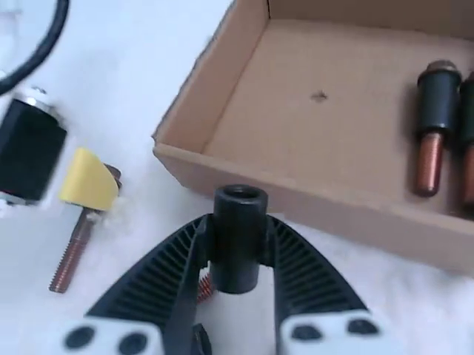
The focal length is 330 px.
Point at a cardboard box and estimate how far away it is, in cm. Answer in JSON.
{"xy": [295, 105], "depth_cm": 20.9}
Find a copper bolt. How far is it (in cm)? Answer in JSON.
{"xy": [430, 154], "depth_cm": 16.5}
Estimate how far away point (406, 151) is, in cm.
17.9
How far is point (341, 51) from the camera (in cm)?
22.2
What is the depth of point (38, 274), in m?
0.192
